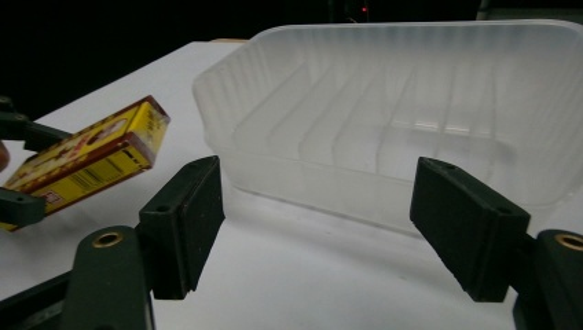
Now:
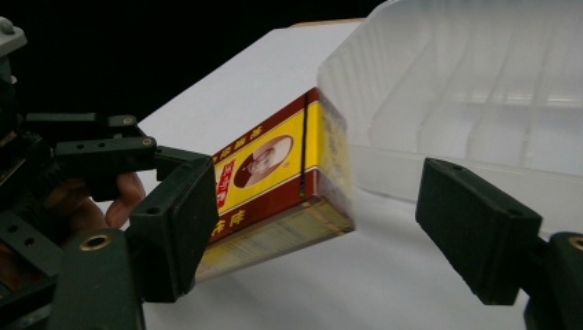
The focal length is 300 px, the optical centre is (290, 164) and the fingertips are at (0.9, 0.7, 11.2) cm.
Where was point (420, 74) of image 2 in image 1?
[291, 92]
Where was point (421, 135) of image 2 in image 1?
[272, 139]
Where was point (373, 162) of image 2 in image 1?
[239, 163]
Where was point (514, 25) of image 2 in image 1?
[361, 59]
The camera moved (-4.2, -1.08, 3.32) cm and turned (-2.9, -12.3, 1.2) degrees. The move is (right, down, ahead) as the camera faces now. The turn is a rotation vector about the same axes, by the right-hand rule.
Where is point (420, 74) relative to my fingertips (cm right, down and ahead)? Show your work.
In image 1: (291, 92)
Lens distortion: small
Corrected for the turn = (291, 92) rotated by (2.9, 12.3, -1.2) degrees = (355, 73)
Parallax in x = 355 - 420 = -65 px
Pixels from centre = 355 - 290 = 65 px
Depth = (focal length * move right - pixels from centre * move ahead) / parallax = (300 * (-4.2) - 65 * 3.32) / (-65) = (-1260 - 215.8) / (-65) = -1475.8 / (-65) = 22.7 cm
Right of the camera = (x - centre x) * depth / focal length = (420 - 290) * 22.7 / 300 = 9.8 cm
Down from the camera = (y - centre y) * depth / focal length = (74 - 164) * 22.7 / 300 = -6.8 cm
Offset = (right, down, depth) - fingertips = (9.8, -6.8, 22.7) - (0.9, 0.7, 11.2) = (8.9, -7.5, 11.5) cm
Between the fingers? no
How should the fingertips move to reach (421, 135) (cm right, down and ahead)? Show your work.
In image 1: (272, 139)
Lens distortion: small
Corrected for the turn = (272, 139) rotated by (2.9, 12.3, -1.2) degrees = (336, 123)
Parallax in x = 336 - 421 = -85 px
Pixels from centre = 336 - 290 = 46 px
Depth = (focal length * move right - pixels from centre * move ahead) / parallax = (300 * (-4.2) - 46 * 3.32) / (-85) = (-1260 - 152.72) / (-85) = -1412.72 / (-85) = 16.6 cm
Right of the camera = (x - centre x) * depth / focal length = (421 - 290) * 16.6 / 300 = 7.2 cm
Down from the camera = (y - centre y) * depth / focal length = (135 - 164) * 16.6 / 300 = -1.6 cm
Offset = (right, down, depth) - fingertips = (7.2, -1.6, 16.6) - (0.9, 0.7, 11.2) = (6.3, -2.3, 5.4) cm
Between the fingers? no
